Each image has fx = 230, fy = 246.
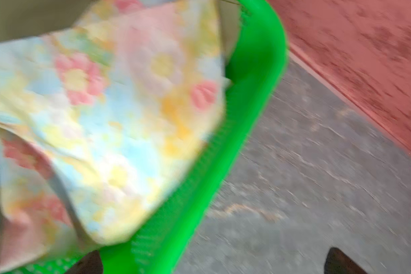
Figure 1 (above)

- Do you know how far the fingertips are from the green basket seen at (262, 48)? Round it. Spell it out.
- twenty-six centimetres
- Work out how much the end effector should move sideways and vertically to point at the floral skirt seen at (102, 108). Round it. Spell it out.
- ten centimetres to the left, one centimetre up
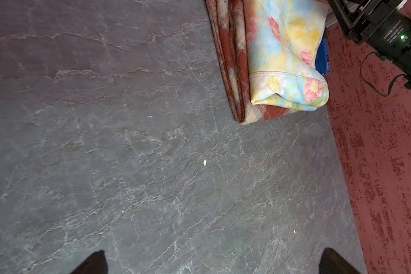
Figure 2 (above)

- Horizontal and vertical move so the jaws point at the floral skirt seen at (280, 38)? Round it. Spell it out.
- twelve centimetres to the right, five centimetres up
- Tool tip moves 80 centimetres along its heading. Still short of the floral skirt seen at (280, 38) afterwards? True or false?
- false
